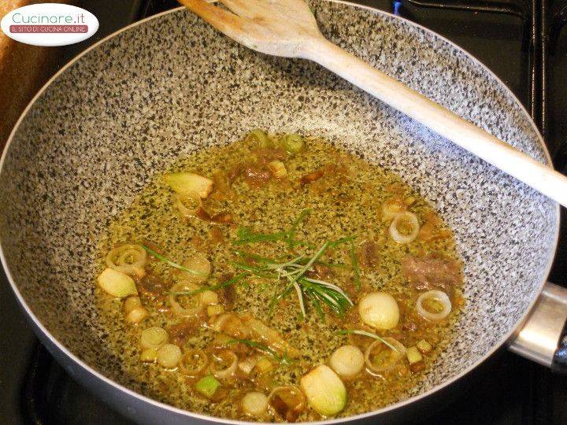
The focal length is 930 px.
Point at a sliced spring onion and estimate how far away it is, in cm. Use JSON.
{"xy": [324, 390], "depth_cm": 41.3}
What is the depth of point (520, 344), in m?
0.38
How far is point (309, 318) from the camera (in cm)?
44.5
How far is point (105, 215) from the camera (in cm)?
48.6
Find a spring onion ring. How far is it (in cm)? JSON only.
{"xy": [127, 260], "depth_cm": 46.5}
